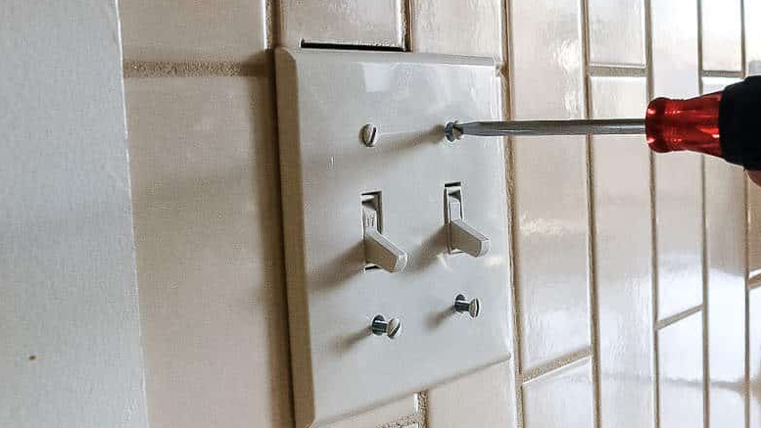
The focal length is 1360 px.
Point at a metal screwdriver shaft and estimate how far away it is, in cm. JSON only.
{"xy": [543, 128], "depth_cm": 45.6}
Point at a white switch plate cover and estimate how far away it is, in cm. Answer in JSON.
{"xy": [406, 223], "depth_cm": 48.1}
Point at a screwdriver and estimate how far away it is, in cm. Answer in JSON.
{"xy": [724, 129], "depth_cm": 39.4}
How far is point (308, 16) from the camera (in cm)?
45.1
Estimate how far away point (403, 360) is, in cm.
48.2
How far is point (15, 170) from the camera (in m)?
0.347
